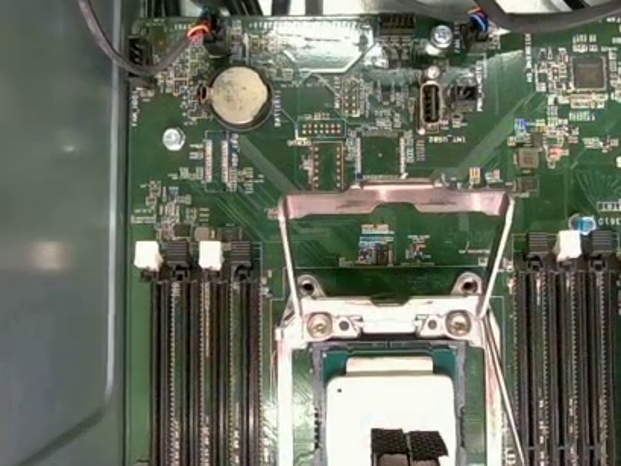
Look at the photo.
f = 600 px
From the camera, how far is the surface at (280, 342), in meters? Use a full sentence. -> Relative to the camera, the surface at (280, 342) sits at a depth of 0.208 m.
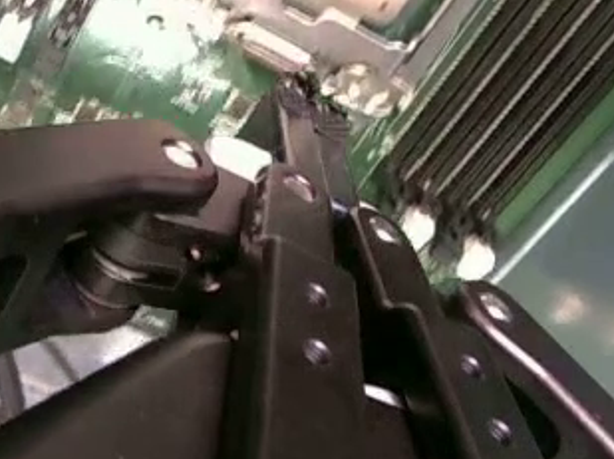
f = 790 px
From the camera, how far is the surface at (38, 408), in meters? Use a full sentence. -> Relative to the camera, the surface at (38, 408) sits at a depth of 0.070 m.
